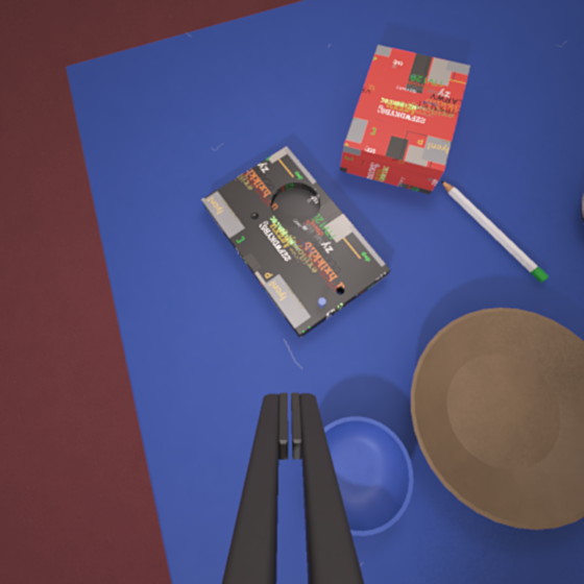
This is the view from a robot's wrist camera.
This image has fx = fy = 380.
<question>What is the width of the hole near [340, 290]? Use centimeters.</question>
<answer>0.7</answer>
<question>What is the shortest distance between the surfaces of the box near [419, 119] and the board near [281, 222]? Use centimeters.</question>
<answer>3.2</answer>
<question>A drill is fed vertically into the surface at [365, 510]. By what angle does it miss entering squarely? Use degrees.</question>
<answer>48</answer>
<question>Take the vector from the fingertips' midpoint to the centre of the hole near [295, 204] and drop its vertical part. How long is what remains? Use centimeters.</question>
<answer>17.4</answer>
